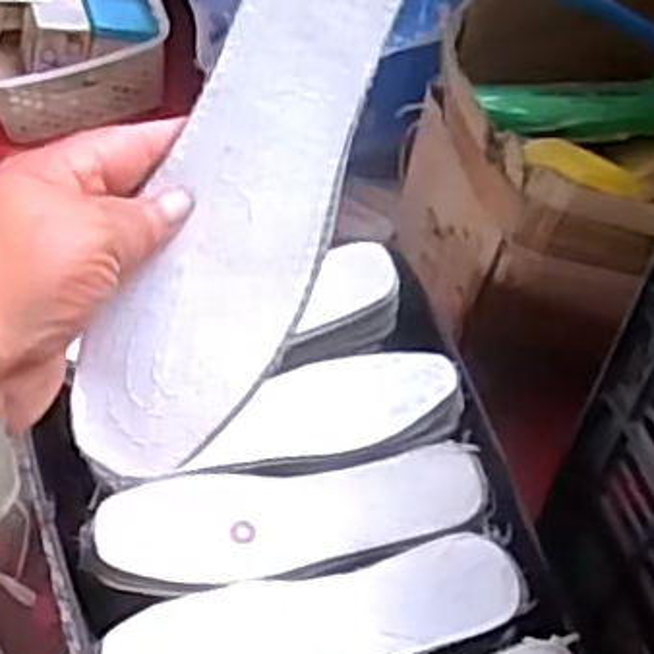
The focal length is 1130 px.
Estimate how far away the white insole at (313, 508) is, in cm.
67.5
